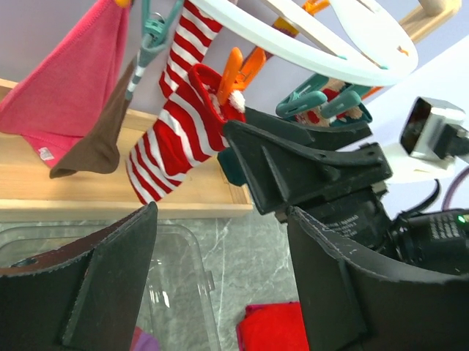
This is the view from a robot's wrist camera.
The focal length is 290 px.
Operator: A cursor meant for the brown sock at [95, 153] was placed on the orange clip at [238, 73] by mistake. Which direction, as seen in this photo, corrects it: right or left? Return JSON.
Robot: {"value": "left"}
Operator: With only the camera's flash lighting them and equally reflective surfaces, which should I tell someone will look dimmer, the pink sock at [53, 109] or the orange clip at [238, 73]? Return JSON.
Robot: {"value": "the pink sock"}
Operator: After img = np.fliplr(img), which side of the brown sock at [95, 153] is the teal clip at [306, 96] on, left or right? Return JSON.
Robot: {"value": "left"}
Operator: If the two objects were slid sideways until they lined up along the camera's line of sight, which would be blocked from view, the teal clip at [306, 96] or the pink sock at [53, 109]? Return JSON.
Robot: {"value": "the pink sock"}
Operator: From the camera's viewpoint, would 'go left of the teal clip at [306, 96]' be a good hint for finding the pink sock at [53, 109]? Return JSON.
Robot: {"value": "yes"}
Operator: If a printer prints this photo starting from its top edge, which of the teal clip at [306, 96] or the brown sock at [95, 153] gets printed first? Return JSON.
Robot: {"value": "the teal clip"}
